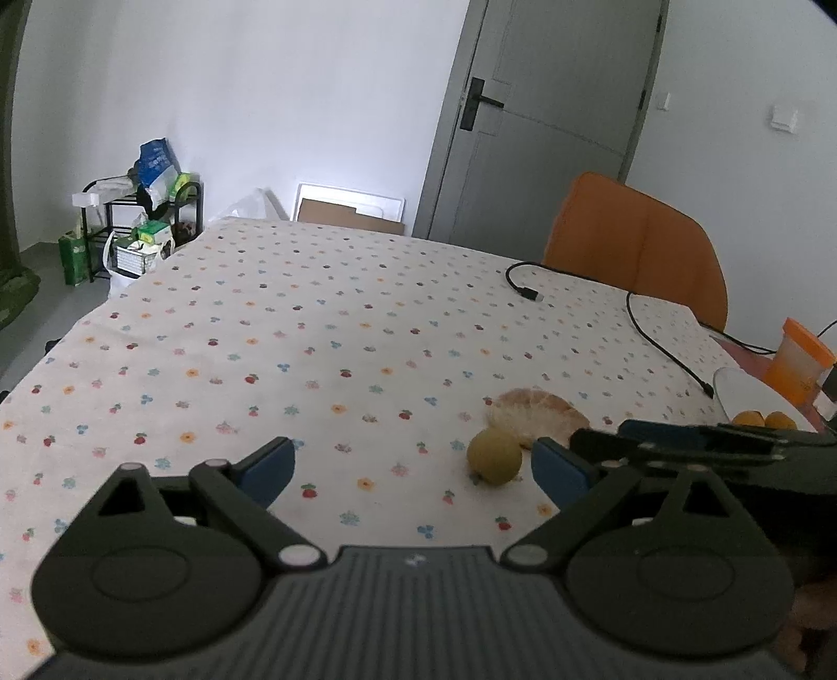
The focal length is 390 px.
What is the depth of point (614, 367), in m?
0.31
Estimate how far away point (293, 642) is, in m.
0.04
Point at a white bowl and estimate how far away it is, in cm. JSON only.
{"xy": [739, 393], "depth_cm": 28.1}
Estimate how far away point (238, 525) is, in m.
0.07
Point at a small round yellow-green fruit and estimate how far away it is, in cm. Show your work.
Pixel: (495, 456)
Opposite edges: (479, 474), (512, 437)
Size in the image = √((512 − 479)² + (474 − 437)²) = 50 px
Actual size ≈ 2.5 cm
Distance = focal length × actual size / size in the image = 390 × 2.5 / 50 = 19.5 cm
